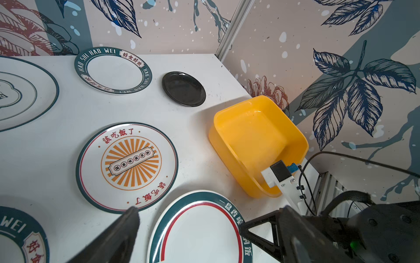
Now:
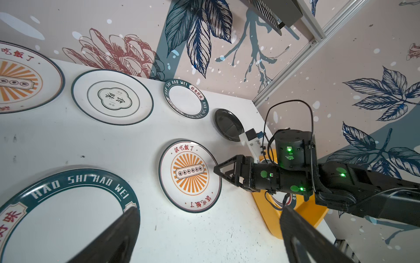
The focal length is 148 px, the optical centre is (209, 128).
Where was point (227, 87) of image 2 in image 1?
[177, 43]
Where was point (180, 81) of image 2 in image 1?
[103, 49]
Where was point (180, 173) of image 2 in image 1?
[116, 168]
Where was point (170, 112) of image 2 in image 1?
[93, 94]
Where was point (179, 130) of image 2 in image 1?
[109, 113]
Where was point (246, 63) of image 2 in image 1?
[188, 3]
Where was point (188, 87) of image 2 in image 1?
[118, 54]
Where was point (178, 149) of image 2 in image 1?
[109, 138]
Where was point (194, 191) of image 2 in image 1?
[140, 183]
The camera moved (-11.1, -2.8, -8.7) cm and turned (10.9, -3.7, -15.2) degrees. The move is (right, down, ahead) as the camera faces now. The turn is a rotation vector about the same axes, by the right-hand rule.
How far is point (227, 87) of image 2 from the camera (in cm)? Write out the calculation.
Match in image 1: (177, 43)
Lens distortion: small, but non-square pixels can throw off triangulation
Depth by eye ≈ 74.7 cm
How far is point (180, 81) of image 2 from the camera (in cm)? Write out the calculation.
Match in image 1: (103, 49)
Lens distortion: small, but non-square pixels can throw off triangulation
Depth by eye ≈ 57.6 cm
